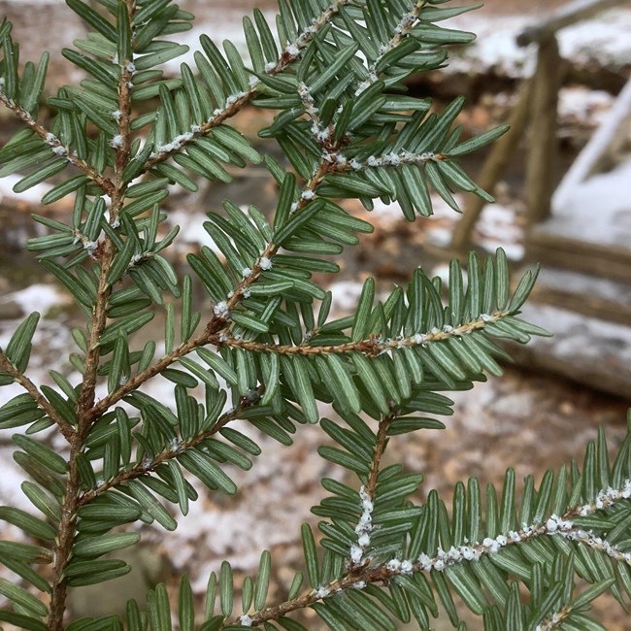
### Find the distance between the brown twig at (x=171, y=451) and the camera. In centimetres, please.
about 21.6 cm

### From where this photo was taken, how far away is the spot at (x=223, y=297)? In centimetres, please.
about 21.4 cm

### Estimate depth: the spot at (x=570, y=494). In centimetres, please.
about 22.3 cm

### How far is the spot at (x=596, y=509) from me, looking through this camera? In centimetres, please.
about 22.0 cm

### Please determine how far apart the brown twig at (x=171, y=451) and the spot at (x=223, y=297) are. In centimetres, please.
about 3.8 cm

